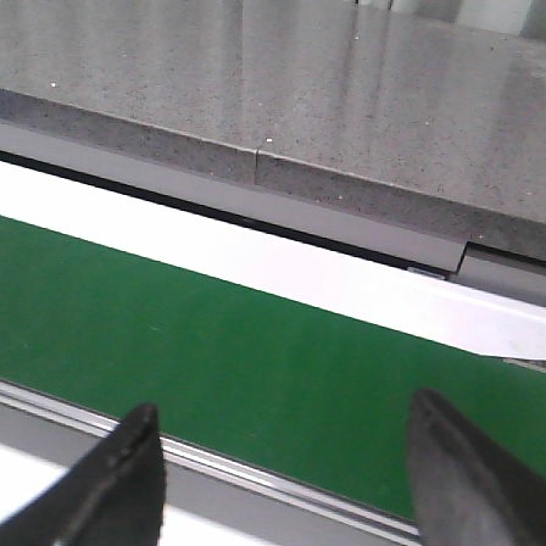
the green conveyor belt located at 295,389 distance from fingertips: 28.4 centimeters
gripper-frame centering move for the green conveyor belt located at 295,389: right: 0.6 centimeters; down: 13.7 centimeters
